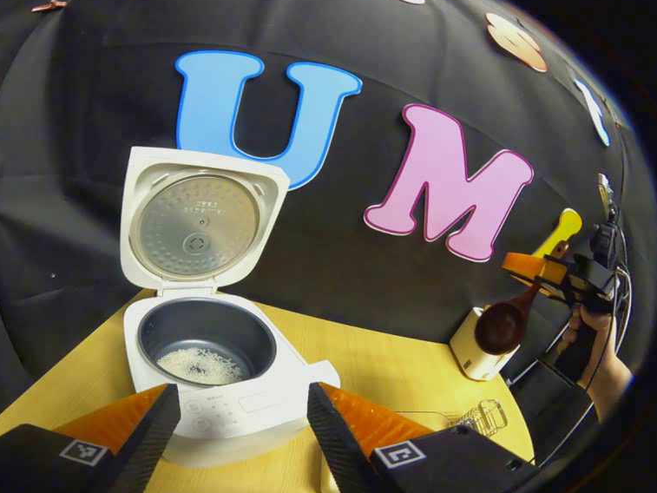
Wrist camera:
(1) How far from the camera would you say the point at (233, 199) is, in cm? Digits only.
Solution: 38.7
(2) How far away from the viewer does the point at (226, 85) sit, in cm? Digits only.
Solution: 40.7
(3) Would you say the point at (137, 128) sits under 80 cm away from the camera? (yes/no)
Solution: yes
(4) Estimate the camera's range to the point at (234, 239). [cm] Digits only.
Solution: 43.3
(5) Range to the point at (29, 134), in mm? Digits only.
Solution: 310
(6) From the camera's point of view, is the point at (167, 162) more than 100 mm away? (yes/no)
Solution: yes
